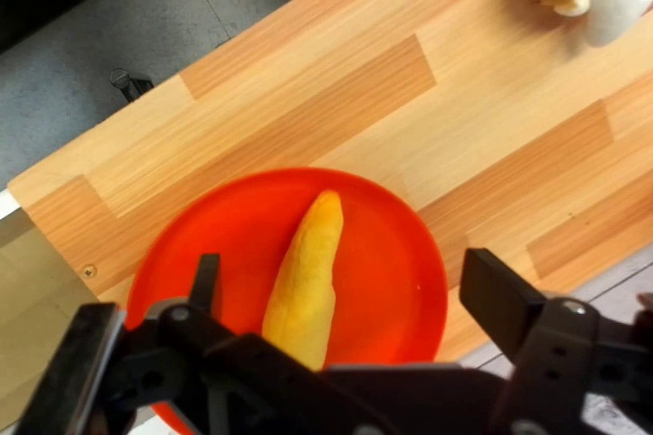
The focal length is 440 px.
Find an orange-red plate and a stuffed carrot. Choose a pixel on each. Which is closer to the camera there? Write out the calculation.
Orange-red plate: pixel (389, 290), depth ~ 27.2 cm
Stuffed carrot: pixel (308, 278), depth ~ 23.4 cm
Depths: 23.4 < 27.2
Closer: stuffed carrot
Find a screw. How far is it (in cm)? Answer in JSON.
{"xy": [89, 272], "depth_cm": 24.5}
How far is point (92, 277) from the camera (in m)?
0.24
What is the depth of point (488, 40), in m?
0.24
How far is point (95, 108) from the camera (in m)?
0.77
